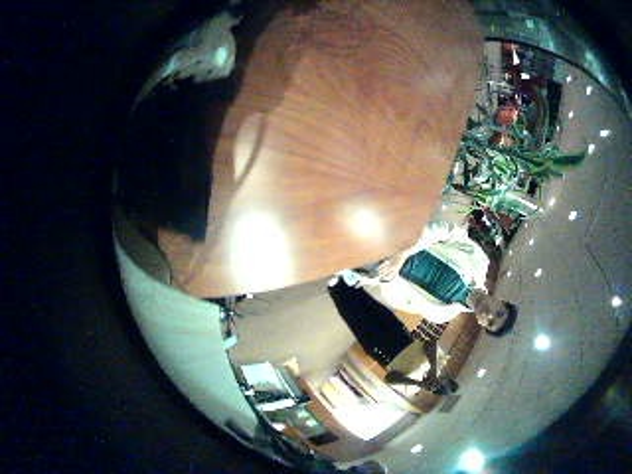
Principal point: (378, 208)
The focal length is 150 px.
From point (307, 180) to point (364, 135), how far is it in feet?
0.197

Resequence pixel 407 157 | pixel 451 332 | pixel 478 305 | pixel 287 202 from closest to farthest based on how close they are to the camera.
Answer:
pixel 287 202, pixel 407 157, pixel 478 305, pixel 451 332

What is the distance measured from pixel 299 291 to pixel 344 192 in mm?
1430

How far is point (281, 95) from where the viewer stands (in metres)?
0.063

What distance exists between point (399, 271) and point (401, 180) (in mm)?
642

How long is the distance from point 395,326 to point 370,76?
135.8 centimetres

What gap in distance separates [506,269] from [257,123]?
286.10 inches

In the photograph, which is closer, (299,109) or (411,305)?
(299,109)

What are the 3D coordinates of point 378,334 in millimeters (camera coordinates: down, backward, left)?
(927, -882, 8)

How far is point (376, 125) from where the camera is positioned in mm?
120

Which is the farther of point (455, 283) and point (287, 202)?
point (455, 283)

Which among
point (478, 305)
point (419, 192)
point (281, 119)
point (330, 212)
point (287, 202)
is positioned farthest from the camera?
point (478, 305)

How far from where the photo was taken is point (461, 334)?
3.601 meters

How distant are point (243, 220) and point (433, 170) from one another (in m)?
0.242

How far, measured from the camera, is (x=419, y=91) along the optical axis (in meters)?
0.134

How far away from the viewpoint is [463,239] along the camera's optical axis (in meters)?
0.719

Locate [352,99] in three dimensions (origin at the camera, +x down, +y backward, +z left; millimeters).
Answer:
(-82, -95, 20)

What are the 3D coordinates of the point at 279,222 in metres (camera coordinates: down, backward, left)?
(0.010, -0.098, 0.075)

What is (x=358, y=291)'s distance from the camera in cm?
126.4

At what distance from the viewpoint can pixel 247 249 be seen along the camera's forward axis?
0.280 feet

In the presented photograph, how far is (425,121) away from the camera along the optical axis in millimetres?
162

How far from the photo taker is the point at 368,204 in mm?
157

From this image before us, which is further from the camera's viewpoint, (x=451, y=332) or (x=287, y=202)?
(x=451, y=332)
